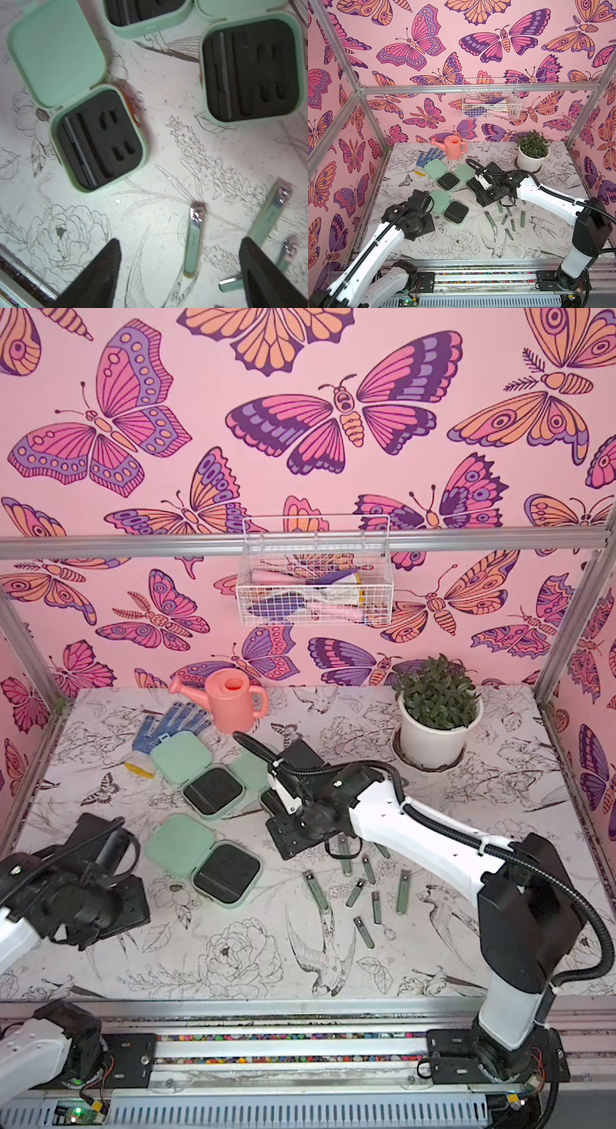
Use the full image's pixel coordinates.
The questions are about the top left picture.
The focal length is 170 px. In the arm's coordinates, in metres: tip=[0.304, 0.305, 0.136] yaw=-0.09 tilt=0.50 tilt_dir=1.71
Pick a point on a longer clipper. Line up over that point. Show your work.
Longer clipper: at (270, 215)
Spot straight below the gripper: (192, 195)
Gap right in the picture ≈ 0.089 m
Gap up in the picture ≈ -0.016 m
Picture right, in the arm's axes = (cos(yaw), sin(yaw)) = (cos(-0.09), sin(-0.09)) = (0.996, -0.090)
Picture up, in the arm's axes = (-sin(yaw), cos(yaw)) = (0.090, 0.996)
Move = gap right · picture right + gap up · picture up = 0.089 · (0.996, -0.090) + (-0.016) · (0.090, 0.996) = (0.087, -0.024) m
Target = tip + move = (0.304, 0.305) + (0.087, -0.024) = (0.391, 0.281) m
Distance to move = √(0.087² + (-0.024)²) = 0.090 m
Already lined up (within 0.02 m)? 0.090 ≥ 0.02, so no
